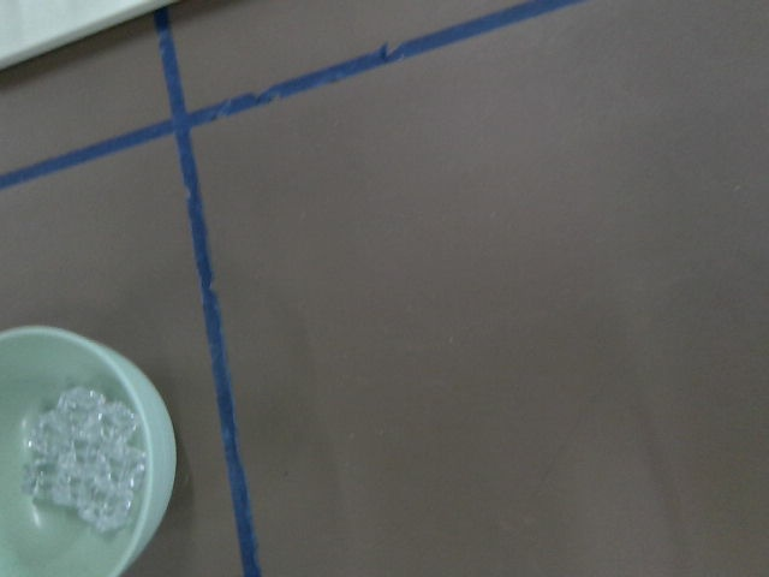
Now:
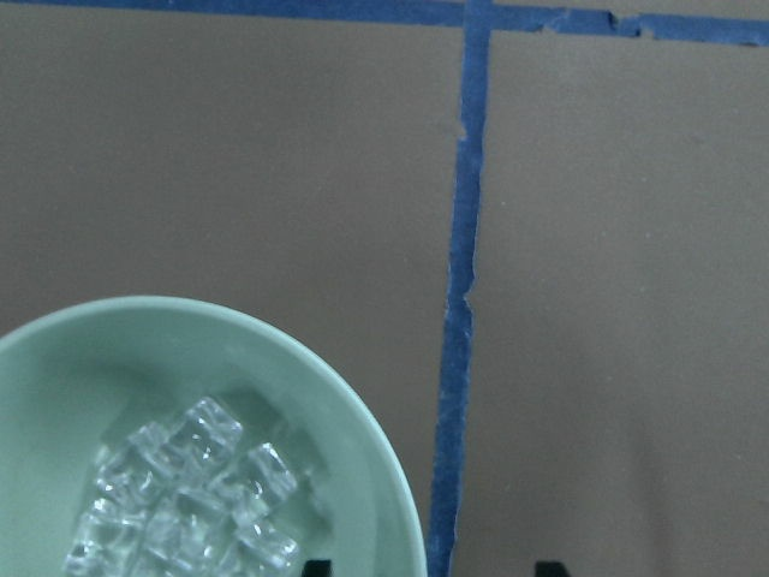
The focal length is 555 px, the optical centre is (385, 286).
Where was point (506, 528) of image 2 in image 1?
[262, 411]
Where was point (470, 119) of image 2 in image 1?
[190, 183]
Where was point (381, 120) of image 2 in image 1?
[143, 202]
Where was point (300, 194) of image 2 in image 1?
[110, 258]
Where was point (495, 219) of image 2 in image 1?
[216, 236]
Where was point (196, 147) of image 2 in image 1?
[51, 252]
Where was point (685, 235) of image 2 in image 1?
[323, 207]
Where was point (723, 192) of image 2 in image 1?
[339, 174]
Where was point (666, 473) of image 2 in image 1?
[344, 350]
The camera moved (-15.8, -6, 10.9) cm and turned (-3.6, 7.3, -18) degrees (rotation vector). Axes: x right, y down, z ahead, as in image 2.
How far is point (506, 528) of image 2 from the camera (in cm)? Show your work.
Match in image 1: (262, 411)
Lens distortion: small
Without the rotation = (262, 411) rotated by (3.6, -7.3, 18) degrees = (159, 323)
Parallax in x = 159 - 506 = -347 px
Pixels from centre = 159 - 385 = -226 px
Depth = (focal length * move right - pixels from centre * move ahead) / parallax = (555 * (-15.8) - (-226) * 10.9) / (-347) = (-8769 - (-2463.4)) / (-347) = -6305.6 / (-347) = 18.2 cm
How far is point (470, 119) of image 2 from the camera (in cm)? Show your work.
Match in image 1: (190, 183)
Lens distortion: small
Without the rotation = (190, 183) rotated by (3.6, -7.3, 18) degrees = (154, 70)
Parallax in x = 154 - 470 = -316 px
Pixels from centre = 154 - 385 = -231 px
Depth = (focal length * move right - pixels from centre * move ahead) / parallax = (555 * (-15.8) - (-231) * 10.9) / (-316) = (-8769 - (-2517.9)) / (-316) = -6251.1 / (-316) = 19.8 cm
